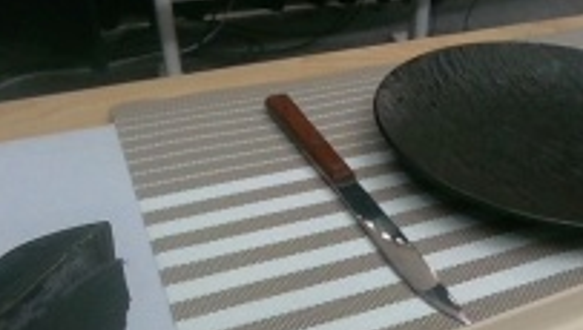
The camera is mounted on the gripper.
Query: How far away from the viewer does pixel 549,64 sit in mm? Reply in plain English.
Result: 412 millimetres from the camera.
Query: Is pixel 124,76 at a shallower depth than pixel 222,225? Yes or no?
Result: No.
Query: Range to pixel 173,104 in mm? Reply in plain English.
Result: It's 417 millimetres away.
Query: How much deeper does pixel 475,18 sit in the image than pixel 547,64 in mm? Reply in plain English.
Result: It's 1881 millimetres deeper.
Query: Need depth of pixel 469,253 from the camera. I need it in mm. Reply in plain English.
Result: The depth is 281 millimetres.
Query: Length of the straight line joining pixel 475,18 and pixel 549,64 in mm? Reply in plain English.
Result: approx 2004 millimetres
